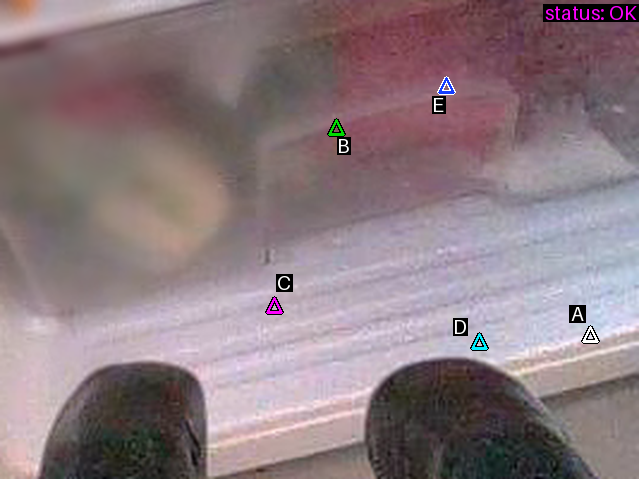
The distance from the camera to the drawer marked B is 24 inches.
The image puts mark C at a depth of 27 inches.
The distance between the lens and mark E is 24 inches.
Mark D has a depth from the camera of 26 inches.
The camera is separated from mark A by 26 inches.
